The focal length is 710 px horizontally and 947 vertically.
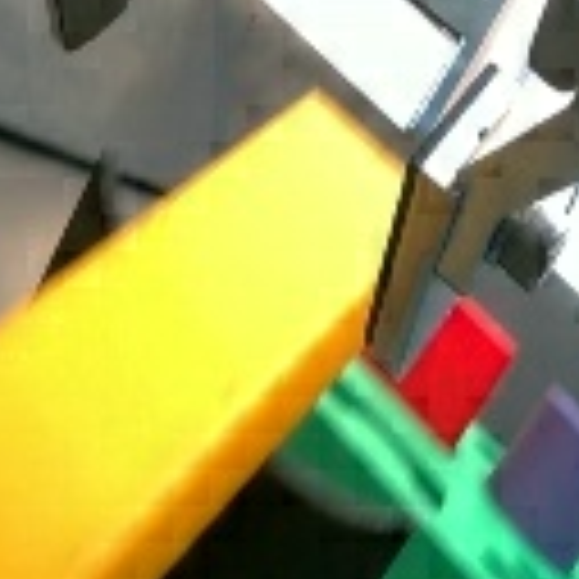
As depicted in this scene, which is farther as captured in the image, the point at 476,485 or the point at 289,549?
the point at 476,485

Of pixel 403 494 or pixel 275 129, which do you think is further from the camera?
pixel 403 494

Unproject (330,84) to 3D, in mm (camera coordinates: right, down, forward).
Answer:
(36, -142, 667)

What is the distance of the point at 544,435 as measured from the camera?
0.360 meters

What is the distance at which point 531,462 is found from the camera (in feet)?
1.186

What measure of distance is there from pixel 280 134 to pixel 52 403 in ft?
0.311

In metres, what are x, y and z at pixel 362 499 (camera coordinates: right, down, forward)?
(0.027, 0.061, 0.280)

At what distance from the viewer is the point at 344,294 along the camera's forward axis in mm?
181

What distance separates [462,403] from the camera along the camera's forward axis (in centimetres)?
37.4

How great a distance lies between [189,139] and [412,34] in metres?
2.342

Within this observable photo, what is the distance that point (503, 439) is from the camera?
57.7cm

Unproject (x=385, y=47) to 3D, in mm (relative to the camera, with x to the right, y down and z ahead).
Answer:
(363, -704, 2825)

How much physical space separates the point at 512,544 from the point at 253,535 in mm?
192

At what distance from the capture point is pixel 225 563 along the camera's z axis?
0.623ft

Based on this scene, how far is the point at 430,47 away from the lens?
9.148 ft

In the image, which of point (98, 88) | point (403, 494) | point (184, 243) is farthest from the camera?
point (98, 88)

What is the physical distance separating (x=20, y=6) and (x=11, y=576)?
36.5cm

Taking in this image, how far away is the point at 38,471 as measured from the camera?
13.3 centimetres

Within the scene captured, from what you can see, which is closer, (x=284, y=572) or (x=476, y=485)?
(x=284, y=572)

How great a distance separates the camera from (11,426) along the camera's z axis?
0.136 meters

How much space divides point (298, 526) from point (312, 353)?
1.43 inches

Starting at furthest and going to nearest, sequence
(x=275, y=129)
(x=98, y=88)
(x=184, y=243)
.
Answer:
(x=98, y=88) → (x=275, y=129) → (x=184, y=243)

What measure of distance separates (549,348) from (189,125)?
1.060 ft
